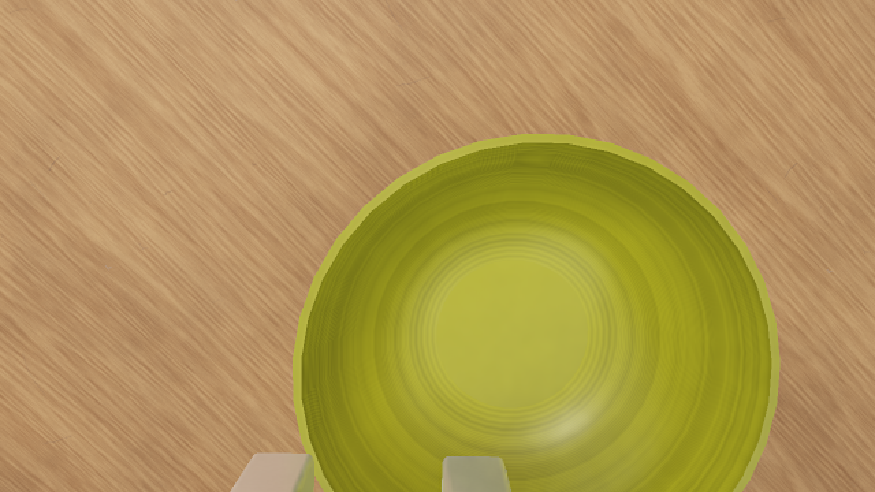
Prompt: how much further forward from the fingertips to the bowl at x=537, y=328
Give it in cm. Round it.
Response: 14 centimetres

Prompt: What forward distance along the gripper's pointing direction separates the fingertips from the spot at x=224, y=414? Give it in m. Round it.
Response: 0.15 metres

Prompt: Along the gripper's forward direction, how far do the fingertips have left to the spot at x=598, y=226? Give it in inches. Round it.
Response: 5 inches

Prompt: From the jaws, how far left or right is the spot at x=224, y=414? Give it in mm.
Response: 85 millimetres left

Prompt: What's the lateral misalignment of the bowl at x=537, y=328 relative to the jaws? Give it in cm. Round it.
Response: 6 centimetres right

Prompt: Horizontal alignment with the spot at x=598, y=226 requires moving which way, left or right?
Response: Right

